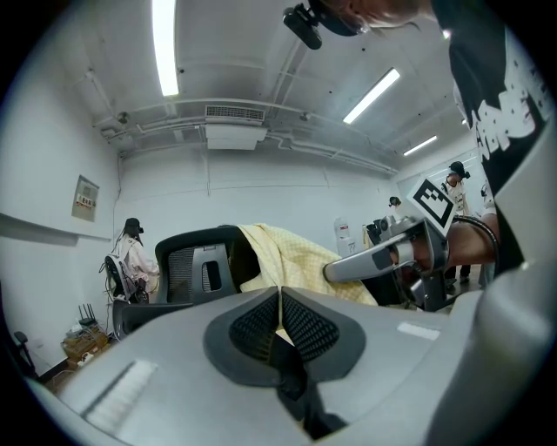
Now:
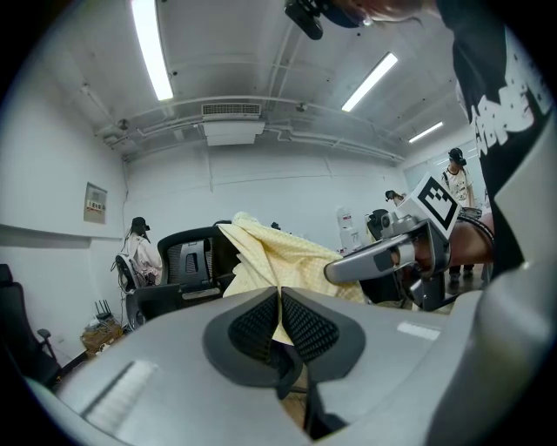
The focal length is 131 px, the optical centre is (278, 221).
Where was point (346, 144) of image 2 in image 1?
[344, 155]
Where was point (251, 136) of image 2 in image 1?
[253, 142]
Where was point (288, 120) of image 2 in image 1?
[290, 129]
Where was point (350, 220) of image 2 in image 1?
[347, 230]
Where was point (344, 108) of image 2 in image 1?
[345, 120]
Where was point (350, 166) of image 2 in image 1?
[346, 177]
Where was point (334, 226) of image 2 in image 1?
[331, 235]
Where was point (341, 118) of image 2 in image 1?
[341, 130]
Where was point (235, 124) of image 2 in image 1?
[238, 128]
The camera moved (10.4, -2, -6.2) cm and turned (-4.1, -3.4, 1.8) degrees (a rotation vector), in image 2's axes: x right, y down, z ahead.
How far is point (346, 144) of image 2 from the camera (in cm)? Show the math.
In image 1: (344, 155)
Lens distortion: too large to triangulate
Depth by eye ≈ 273.2 cm
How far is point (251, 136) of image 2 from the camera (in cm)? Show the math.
In image 1: (253, 142)
Lens distortion: too large to triangulate
Depth by eye ≈ 211.6 cm
